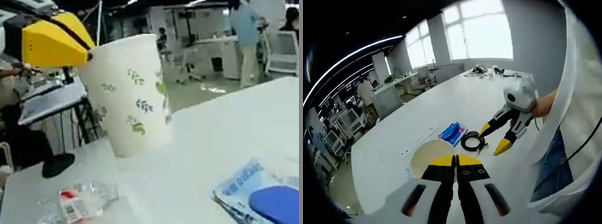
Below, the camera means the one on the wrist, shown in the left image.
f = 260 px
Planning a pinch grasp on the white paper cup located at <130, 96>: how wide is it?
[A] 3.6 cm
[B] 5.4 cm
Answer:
B
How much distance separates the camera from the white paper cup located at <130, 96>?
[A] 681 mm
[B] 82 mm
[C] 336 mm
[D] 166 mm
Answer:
D
